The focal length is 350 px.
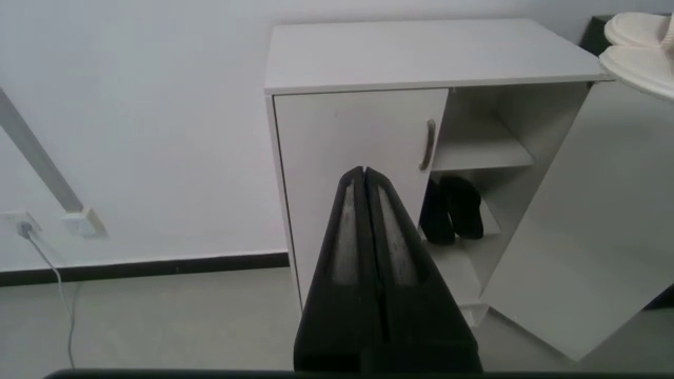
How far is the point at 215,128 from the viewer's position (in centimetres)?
69.5

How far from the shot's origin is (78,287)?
952 millimetres

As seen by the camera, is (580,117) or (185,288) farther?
(185,288)

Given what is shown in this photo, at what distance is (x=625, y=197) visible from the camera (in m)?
0.491

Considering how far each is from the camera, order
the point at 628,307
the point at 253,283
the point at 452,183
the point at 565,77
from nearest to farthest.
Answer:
the point at 565,77 < the point at 628,307 < the point at 452,183 < the point at 253,283

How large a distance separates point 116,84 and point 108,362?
644mm

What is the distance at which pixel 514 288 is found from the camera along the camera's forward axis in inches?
28.11

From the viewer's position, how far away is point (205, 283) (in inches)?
37.91

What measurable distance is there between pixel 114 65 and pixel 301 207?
42.1cm

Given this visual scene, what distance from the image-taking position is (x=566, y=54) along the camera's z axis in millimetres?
469

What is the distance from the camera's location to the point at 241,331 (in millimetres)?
875

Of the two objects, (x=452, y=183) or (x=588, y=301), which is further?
(x=452, y=183)

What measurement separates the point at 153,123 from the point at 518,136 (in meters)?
0.702

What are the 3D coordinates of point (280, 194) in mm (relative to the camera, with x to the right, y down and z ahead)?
(-76, 1, 482)

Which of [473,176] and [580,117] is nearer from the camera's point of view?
[580,117]

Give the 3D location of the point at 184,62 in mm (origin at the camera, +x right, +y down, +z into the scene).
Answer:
(-265, -230, 605)

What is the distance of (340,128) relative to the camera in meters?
0.431

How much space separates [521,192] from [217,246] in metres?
0.741

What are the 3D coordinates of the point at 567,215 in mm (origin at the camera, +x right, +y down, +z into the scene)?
(379, 36, 560)

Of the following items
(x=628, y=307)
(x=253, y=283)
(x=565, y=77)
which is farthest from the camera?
(x=253, y=283)

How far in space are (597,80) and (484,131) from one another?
9.55 inches

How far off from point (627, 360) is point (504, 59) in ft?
2.871

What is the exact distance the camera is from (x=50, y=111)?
2.092 feet
